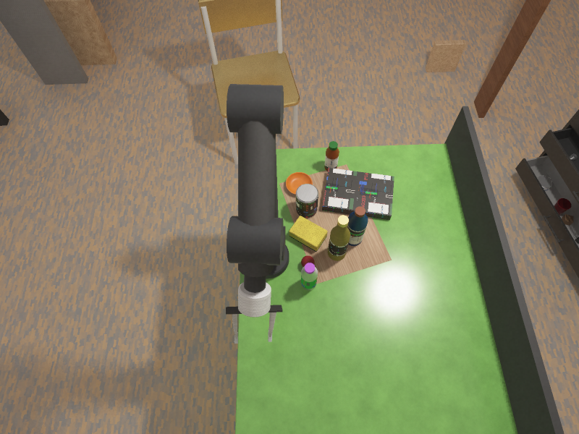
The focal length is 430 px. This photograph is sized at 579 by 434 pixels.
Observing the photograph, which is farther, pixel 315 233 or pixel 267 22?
pixel 267 22

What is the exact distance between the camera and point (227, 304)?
2.255m

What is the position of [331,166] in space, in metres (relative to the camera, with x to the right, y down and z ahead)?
(0.148, -0.181, 1.515)

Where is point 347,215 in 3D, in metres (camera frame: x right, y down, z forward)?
(0.197, -0.006, 1.464)

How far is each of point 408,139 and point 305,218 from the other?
5.209ft

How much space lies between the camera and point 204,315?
223.0 centimetres

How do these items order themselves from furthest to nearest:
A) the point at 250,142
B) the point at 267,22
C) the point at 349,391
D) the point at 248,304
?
the point at 267,22 > the point at 349,391 > the point at 248,304 > the point at 250,142

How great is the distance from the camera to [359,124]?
2811 mm

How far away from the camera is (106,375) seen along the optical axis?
2101mm

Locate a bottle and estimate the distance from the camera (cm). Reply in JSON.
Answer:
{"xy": [331, 155], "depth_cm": 146.5}

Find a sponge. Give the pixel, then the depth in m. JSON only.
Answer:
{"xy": [307, 233], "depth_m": 1.390}

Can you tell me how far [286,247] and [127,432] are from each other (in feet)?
4.319

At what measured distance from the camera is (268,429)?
45.68 inches

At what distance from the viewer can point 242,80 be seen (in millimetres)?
2384

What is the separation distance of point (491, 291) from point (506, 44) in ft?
5.849

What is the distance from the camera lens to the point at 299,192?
4.535 feet

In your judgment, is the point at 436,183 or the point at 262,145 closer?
the point at 262,145

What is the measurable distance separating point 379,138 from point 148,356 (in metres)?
1.865

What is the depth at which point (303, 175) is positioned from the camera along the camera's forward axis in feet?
5.010

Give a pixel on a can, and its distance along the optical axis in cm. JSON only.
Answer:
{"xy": [307, 200], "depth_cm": 136.7}
